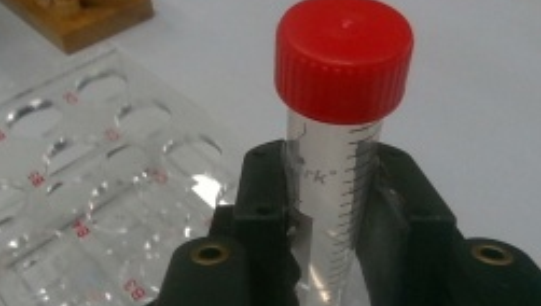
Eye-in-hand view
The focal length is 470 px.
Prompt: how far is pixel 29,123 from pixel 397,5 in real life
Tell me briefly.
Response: That's roughly 10.7 inches.

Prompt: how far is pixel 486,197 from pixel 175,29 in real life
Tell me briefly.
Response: That's roughly 8.6 inches.

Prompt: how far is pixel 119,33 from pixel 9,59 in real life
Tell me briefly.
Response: That's roughly 2.7 inches.

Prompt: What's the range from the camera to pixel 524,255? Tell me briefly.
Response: About 2.7 inches from the camera.

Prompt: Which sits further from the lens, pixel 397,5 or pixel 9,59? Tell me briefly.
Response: Pixel 397,5 is the more distant one.

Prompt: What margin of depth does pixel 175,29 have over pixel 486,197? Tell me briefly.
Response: About 4.1 inches further away.

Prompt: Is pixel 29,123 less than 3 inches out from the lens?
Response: No

